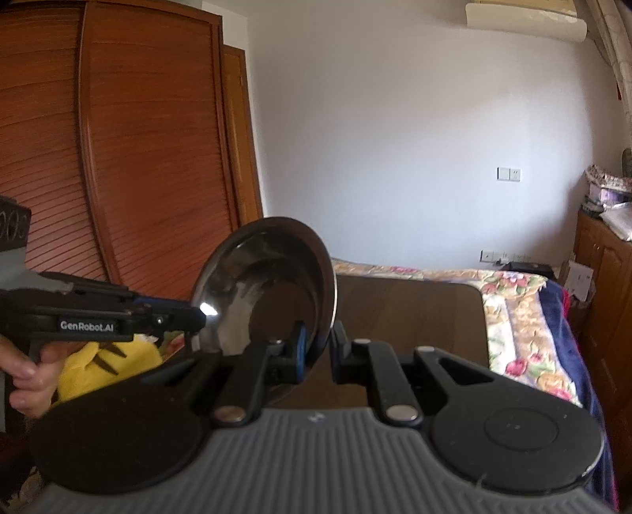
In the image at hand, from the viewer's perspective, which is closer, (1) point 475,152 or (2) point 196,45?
(2) point 196,45

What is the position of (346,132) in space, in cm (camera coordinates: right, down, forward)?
(16.9, -86.6, 179.9)

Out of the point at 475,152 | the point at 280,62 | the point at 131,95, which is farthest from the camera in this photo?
the point at 280,62

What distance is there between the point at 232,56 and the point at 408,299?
207.2 centimetres

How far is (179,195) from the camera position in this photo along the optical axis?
1.016 metres

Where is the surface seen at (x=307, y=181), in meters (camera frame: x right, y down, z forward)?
(-0.101, -0.592, 2.052)

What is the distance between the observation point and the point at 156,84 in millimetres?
825

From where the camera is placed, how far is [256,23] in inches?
66.32

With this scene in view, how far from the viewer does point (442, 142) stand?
5.167ft

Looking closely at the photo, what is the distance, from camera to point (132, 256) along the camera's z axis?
842 millimetres

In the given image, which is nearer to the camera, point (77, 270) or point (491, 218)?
point (77, 270)

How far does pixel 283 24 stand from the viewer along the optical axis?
64.00 inches

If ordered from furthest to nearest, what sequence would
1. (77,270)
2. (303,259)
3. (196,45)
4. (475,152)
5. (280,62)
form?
(280,62) > (475,152) > (196,45) > (77,270) > (303,259)

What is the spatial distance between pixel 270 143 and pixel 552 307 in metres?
2.037

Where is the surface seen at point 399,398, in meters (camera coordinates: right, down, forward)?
(0.018, 0.031, 0.060)

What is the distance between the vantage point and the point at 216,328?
0.187 meters

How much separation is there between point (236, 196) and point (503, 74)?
1710mm

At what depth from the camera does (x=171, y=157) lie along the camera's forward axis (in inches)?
37.79

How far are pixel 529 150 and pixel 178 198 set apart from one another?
1.891m

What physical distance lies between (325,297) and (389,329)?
1.008ft

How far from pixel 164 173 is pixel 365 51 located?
148.1 centimetres

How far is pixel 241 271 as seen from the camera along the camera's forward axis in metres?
0.190

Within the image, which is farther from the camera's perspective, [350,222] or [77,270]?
[350,222]
